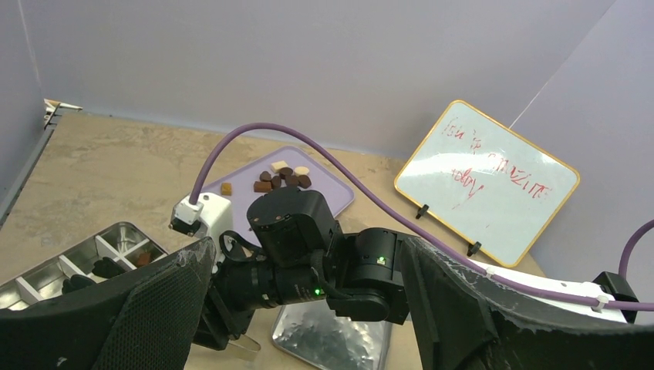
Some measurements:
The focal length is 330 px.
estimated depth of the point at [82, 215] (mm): 525
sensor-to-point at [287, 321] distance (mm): 520
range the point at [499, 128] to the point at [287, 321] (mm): 659
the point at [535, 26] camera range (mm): 795
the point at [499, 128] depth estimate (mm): 803
